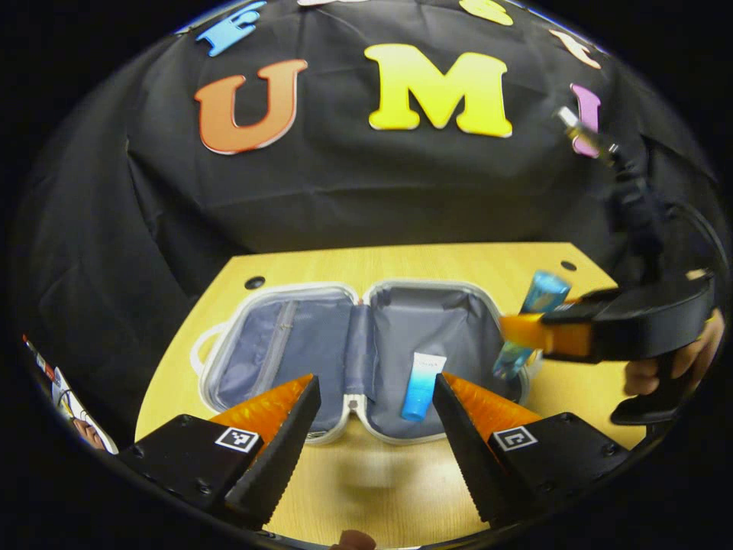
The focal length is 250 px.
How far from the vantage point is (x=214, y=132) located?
17.47 inches

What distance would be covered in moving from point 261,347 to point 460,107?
672 millimetres

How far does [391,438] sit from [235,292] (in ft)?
1.564

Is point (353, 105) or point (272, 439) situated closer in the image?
point (272, 439)

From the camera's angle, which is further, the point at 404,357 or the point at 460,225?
the point at 460,225

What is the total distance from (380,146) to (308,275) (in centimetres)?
37.9

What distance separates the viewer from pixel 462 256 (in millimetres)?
617

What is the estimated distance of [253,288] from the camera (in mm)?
527

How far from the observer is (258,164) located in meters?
0.510

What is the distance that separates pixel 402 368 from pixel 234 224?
0.596 metres

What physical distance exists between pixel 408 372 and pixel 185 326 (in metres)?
0.463

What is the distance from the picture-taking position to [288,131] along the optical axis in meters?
0.462

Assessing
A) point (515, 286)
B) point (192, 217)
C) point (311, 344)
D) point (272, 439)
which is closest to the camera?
point (272, 439)

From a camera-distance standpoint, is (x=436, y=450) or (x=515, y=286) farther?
(x=515, y=286)

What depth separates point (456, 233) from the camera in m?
0.623

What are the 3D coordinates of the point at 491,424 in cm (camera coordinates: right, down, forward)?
(5.2, 7.3, 7.6)

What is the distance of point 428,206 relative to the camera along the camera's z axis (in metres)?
0.576

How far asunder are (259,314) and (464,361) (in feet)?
1.119

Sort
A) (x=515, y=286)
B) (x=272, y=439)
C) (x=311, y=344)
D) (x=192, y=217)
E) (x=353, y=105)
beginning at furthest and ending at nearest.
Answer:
(x=192, y=217) > (x=515, y=286) > (x=353, y=105) > (x=311, y=344) > (x=272, y=439)

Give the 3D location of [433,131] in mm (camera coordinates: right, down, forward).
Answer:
(145, -374, 453)

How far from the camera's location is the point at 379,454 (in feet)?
0.716

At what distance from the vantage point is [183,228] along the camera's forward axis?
60.2cm

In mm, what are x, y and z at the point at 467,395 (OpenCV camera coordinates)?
(53, 72, 107)
